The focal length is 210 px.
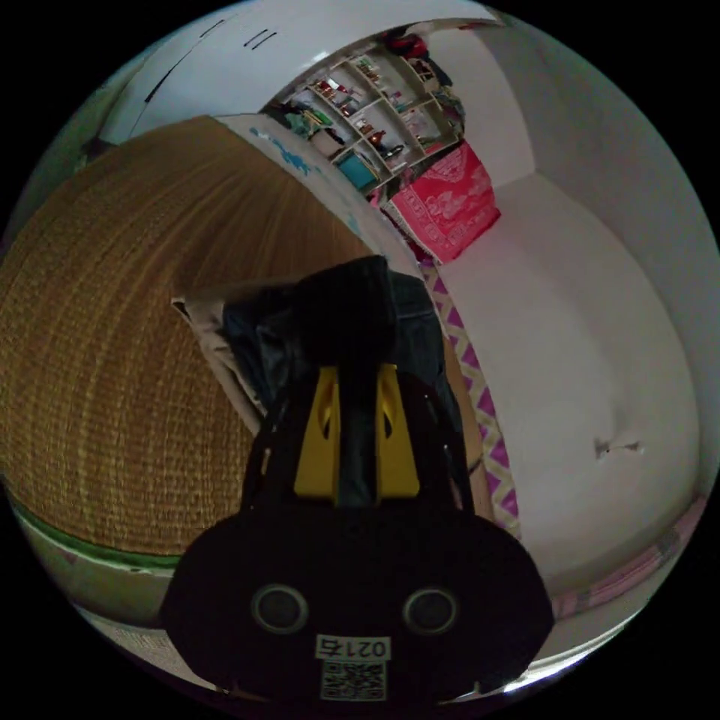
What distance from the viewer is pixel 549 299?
1553 mm

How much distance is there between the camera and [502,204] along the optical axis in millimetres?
1983

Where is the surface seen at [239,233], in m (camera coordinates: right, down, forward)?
(-0.321, -0.340, 0.430)

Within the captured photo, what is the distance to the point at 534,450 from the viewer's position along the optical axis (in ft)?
4.570

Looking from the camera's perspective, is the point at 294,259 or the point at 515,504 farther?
the point at 515,504

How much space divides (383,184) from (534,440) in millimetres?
2958

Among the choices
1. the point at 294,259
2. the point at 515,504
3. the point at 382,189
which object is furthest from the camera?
the point at 382,189

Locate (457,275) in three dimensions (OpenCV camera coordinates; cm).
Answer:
(108.8, -106.7, 224.5)

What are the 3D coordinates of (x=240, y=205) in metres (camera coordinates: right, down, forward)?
(-0.366, -0.474, 0.457)

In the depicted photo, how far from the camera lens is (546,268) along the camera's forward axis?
1.595 meters

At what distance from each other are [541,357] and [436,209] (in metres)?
1.864

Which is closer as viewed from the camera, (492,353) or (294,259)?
(294,259)

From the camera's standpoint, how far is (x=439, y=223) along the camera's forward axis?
2025mm

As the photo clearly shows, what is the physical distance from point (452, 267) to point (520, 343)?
48.16 inches

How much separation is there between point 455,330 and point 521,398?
951 mm

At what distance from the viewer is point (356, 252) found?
3.179 ft

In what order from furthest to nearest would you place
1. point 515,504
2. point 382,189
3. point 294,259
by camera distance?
point 382,189 > point 515,504 > point 294,259

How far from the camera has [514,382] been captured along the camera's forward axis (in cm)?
164.7

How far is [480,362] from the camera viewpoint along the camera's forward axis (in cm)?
188.3

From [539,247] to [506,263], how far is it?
46.3 cm

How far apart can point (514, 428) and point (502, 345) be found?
2.563 ft

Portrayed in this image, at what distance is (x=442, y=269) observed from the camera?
2374 millimetres

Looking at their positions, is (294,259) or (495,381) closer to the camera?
(294,259)
